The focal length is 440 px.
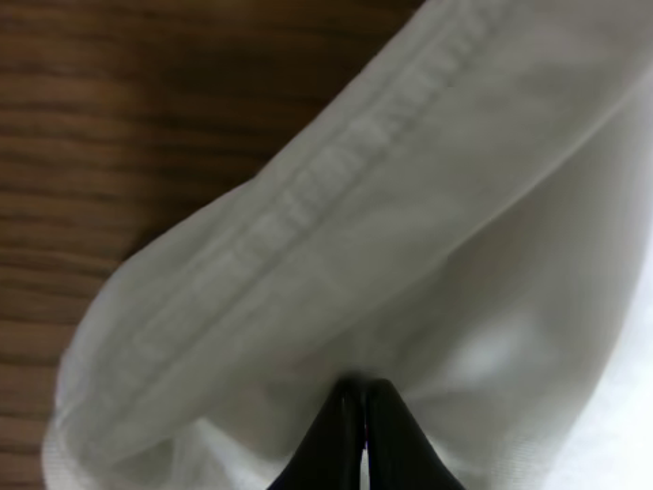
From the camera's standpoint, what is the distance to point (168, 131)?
8.5 centimetres

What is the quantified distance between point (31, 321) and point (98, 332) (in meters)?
0.015

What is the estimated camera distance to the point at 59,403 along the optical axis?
9.7 cm

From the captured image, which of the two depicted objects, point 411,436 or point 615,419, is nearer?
point 411,436

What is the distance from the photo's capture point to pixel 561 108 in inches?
3.09

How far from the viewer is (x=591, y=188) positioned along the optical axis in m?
0.083

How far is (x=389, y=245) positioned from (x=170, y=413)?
5.7 cm

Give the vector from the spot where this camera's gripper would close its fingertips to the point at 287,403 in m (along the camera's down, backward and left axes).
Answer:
(0.001, -0.002, 0.016)

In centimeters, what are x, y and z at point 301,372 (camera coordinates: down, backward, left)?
(2.7, -9.5, 0.5)

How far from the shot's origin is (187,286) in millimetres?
88

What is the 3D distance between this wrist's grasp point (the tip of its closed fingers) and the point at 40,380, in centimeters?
6.8

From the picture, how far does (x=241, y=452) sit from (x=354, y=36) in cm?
8.9

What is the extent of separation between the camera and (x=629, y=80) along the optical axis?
0.077 metres

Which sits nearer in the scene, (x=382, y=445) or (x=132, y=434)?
(x=382, y=445)

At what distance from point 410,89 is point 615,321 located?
65 millimetres

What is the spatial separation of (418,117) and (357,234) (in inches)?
0.97

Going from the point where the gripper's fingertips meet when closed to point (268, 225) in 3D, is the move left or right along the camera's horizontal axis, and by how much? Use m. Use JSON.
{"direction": "left", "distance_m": 0.018}

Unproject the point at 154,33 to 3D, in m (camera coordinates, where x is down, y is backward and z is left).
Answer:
(-0.038, -0.081, 0.030)

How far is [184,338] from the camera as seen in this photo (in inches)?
3.51

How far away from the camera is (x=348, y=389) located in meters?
0.086

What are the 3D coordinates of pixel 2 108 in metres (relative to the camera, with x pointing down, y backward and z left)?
(-0.025, -0.085, 0.059)

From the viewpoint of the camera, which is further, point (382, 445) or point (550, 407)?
point (550, 407)

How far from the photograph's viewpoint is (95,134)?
0.281 feet

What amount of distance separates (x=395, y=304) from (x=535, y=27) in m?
0.058
